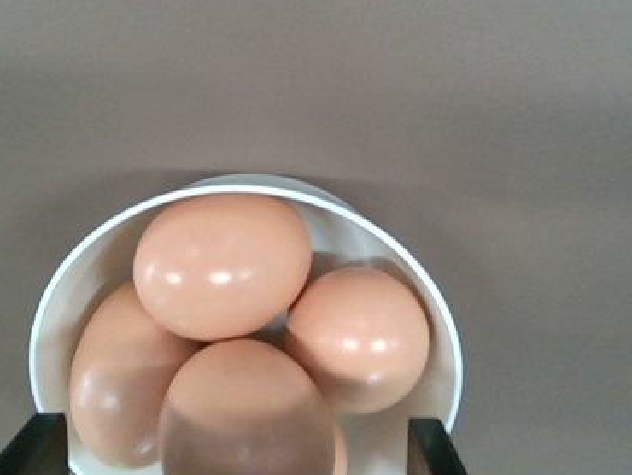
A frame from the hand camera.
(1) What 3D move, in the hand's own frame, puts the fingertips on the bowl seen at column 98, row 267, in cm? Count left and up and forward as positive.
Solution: [+4.4, +3.6, +3.4]
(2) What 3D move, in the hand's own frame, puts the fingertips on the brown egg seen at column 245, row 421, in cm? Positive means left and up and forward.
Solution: [-0.1, +0.5, -0.1]
